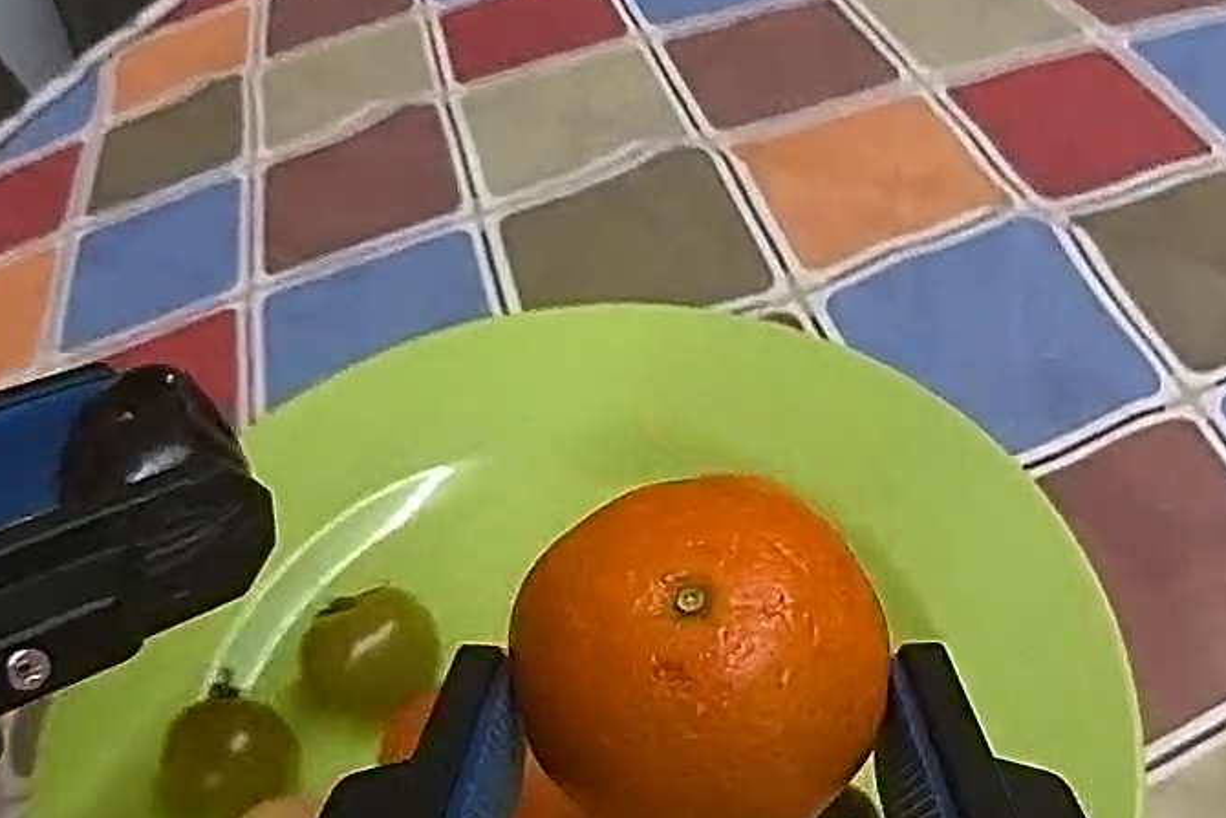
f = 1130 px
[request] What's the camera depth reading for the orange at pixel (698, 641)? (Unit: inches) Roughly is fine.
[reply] about 4 inches
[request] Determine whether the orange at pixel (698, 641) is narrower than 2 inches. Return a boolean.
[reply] true
